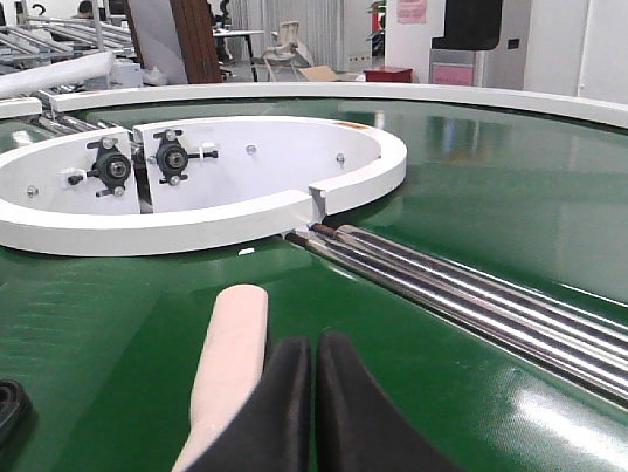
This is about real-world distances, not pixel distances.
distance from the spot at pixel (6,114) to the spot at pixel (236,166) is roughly 65.9 cm
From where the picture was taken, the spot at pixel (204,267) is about 58.9 cm away.
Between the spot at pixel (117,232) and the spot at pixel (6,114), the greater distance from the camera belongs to the spot at pixel (6,114).
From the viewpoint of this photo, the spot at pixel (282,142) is 112.3 cm away.
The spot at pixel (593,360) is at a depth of 42.6 cm.
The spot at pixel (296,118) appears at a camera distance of 112.9 cm.
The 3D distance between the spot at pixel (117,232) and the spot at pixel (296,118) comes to 60.1 cm.
